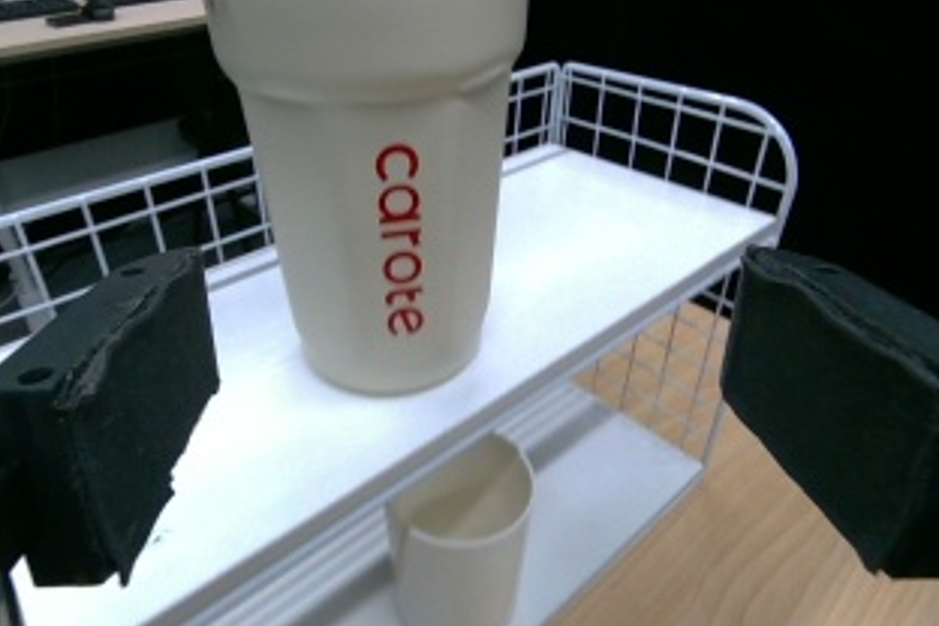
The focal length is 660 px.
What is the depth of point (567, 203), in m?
0.356
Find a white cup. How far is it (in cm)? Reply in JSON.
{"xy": [461, 513], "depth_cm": 34.5}
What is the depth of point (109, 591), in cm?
16.9
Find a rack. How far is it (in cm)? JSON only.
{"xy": [317, 458], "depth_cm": 20.7}
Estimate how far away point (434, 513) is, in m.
0.344
